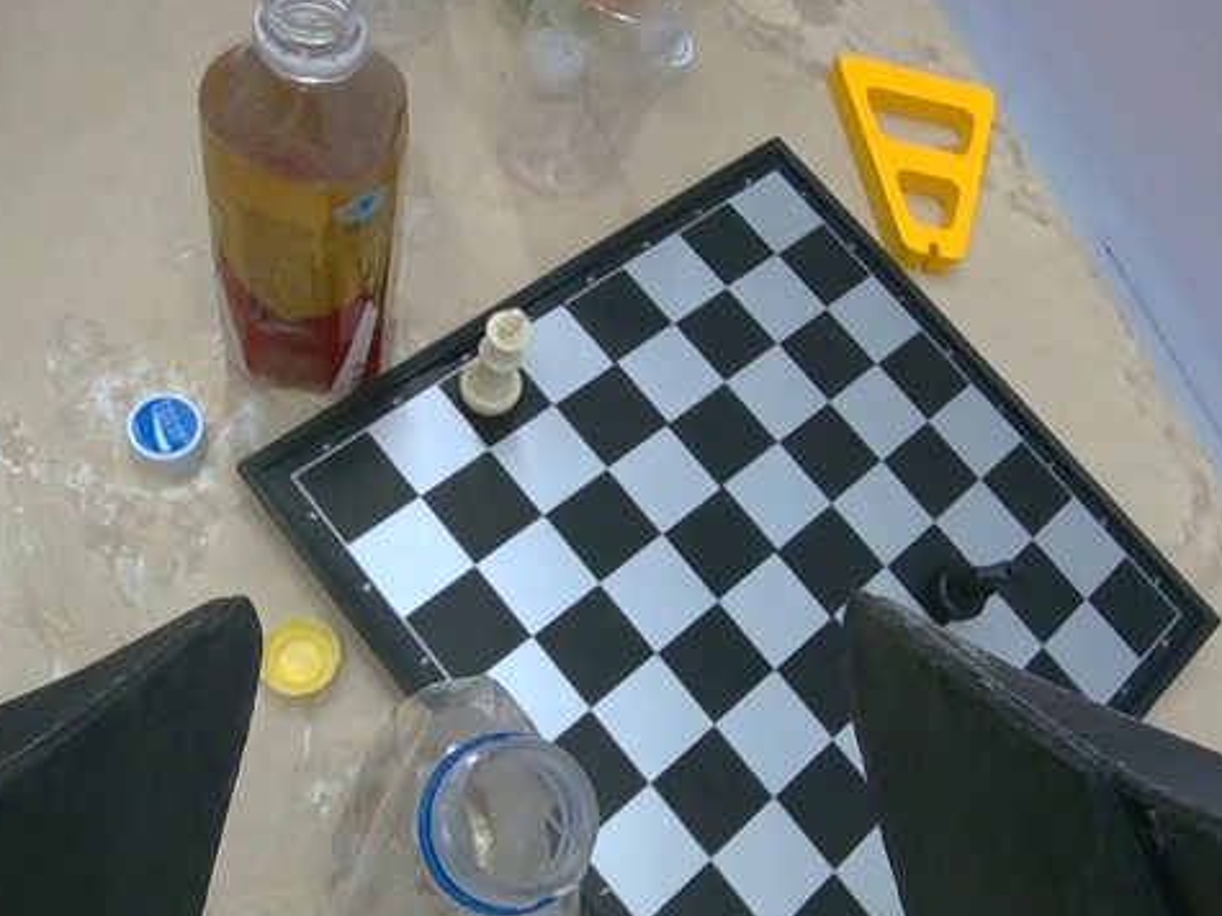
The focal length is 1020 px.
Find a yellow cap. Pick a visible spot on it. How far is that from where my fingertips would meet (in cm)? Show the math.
Where the fingertips would meet: pixel (548, 621), depth ~ 14.9 cm
Yellow cap: pixel (299, 644), depth ~ 38.7 cm
Forward = object depth - fingertip depth = 38.7 - 14.9 = 23.8 cm
Right of the fingertips ~ -9.7 cm
Down from the fingertips ~ 3.8 cm
Distance = sqrt(forward**2 + right**2 + down**2) = sqrt(23.8**2 + (-9.7)**2 + 3.8**2) = 26.0 cm
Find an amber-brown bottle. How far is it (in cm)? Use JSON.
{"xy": [299, 104], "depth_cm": 28.9}
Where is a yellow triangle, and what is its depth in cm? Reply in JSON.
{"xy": [865, 86], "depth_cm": 54.8}
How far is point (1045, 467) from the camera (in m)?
0.475
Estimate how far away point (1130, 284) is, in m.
0.571
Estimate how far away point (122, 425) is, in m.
0.408
